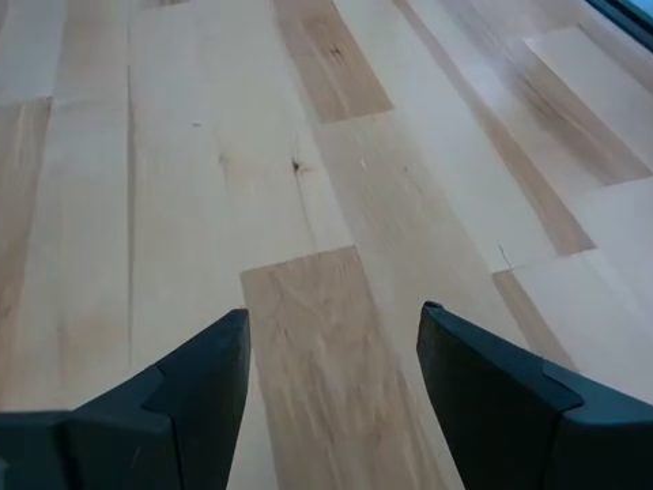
Question: How far is pixel (151,132) from where the picture was taken (centimetres)?
Answer: Depth: 22.5 cm.

Question: Estimate how far from the lens pixel (10,33) is. Give it in centimetres.
Answer: Around 28.9 cm.

Question: From the camera's point of view, which is nearer: pixel (464,426) or pixel (275,353)?
Answer: That would be pixel (464,426).

Question: Estimate the distance between the camera and pixel (60,223). Give it in centimetres.
Answer: I'd estimate 19.0 cm.

Question: how far away is pixel (547,41) from the camera in this shot
Give it in centimetres.
Answer: I'd say 26.4 cm.

Question: How far back from the lens is pixel (354,282) (centimetres)?
Answer: Close to 17.2 cm.

Question: Distance between pixel (275,353) and pixel (151,132) please
Give it in centimetres.
Answer: Just about 14.1 cm.

